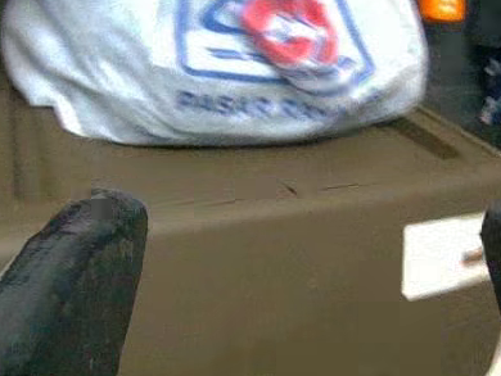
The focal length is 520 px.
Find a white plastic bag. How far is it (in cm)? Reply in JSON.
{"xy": [211, 18], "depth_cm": 36.1}
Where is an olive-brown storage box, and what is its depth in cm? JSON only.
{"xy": [249, 313], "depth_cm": 32.3}
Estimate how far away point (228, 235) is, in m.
0.304
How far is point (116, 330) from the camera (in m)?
0.081
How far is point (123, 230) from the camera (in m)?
0.084
